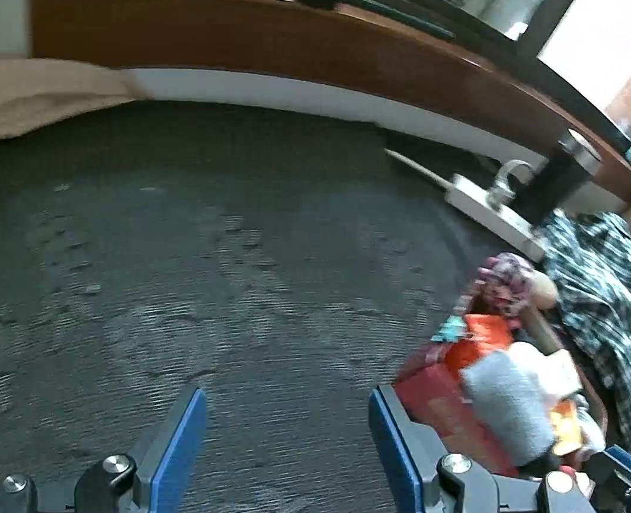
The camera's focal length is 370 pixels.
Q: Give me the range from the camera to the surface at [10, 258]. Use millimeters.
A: 236 mm
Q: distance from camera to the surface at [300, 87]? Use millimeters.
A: 468 mm
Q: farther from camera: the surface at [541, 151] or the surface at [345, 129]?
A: the surface at [541, 151]
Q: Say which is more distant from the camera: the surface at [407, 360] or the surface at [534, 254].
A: the surface at [534, 254]
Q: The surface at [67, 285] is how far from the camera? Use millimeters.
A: 245 mm
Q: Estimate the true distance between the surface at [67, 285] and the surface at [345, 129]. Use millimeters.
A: 404 mm
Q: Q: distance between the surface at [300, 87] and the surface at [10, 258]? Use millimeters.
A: 408 mm
